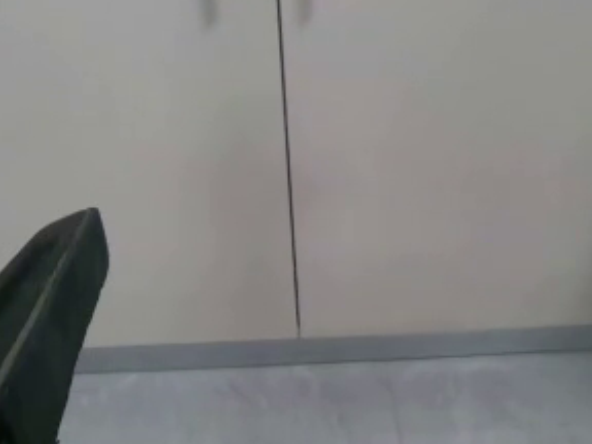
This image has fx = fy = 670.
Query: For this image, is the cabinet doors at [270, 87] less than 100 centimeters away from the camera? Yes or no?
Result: Yes
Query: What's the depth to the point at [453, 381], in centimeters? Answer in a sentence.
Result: That's 95.0 centimeters.
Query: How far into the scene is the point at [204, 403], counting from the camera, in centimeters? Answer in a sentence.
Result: It's 94.4 centimeters away.
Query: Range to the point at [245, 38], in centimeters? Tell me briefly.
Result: About 62.6 centimeters from the camera.
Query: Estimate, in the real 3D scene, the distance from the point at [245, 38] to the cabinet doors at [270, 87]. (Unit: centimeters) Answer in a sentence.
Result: That's roughly 5.4 centimeters.
